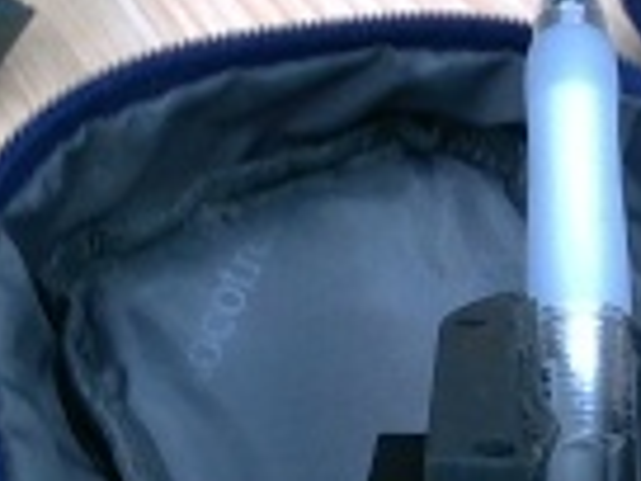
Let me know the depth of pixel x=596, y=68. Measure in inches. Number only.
5.1

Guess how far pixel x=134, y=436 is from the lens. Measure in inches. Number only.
6.6

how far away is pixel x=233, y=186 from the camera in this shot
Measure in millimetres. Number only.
195

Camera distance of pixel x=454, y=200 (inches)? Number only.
7.8

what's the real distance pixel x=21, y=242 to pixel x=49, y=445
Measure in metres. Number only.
0.033

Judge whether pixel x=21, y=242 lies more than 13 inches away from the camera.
no

